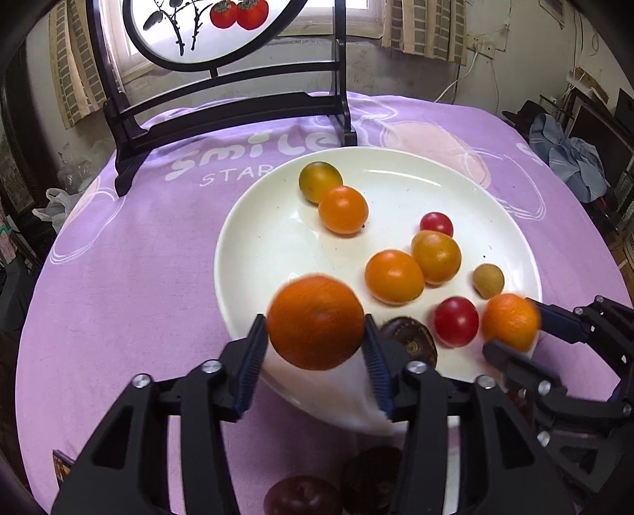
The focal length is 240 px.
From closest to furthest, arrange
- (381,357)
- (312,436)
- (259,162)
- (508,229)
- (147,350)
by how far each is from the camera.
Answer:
(381,357) → (312,436) → (147,350) → (508,229) → (259,162)

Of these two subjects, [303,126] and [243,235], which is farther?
[303,126]

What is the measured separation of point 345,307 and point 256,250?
0.354 feet

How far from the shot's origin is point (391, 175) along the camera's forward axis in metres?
0.236

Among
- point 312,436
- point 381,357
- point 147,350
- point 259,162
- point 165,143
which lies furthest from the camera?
point 165,143

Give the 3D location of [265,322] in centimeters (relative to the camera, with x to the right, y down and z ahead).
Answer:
(-2.2, 2.8, 10.8)

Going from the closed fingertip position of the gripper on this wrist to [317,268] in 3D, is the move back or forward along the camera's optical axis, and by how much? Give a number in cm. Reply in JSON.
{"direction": "forward", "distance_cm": 5.1}

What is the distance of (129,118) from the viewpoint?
25.9cm

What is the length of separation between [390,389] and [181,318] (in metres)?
0.157

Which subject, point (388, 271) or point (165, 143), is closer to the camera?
point (388, 271)

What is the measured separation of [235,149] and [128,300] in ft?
0.758

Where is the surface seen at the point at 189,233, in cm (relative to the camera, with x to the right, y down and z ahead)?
(-11.8, -2.6, 21.0)

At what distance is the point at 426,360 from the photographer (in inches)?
4.57

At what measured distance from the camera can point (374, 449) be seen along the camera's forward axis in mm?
106

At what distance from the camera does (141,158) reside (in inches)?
12.23

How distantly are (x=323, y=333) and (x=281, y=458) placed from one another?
0.095 meters

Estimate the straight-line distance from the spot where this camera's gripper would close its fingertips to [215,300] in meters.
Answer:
0.085

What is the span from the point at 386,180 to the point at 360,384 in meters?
0.194

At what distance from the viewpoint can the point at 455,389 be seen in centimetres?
6.7

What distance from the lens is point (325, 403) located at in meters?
0.103

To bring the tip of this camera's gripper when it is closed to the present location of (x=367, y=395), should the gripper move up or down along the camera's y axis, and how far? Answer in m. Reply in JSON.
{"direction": "down", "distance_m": 0.041}

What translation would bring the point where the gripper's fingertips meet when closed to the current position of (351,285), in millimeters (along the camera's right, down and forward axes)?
(28, -17, 43)

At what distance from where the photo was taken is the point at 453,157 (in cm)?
26.9

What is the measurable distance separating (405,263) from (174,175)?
29.6 cm

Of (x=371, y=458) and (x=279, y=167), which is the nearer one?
(x=371, y=458)

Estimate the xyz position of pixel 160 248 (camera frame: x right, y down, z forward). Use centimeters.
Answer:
(-14.6, -1.1, 20.0)

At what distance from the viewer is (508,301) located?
11.1cm
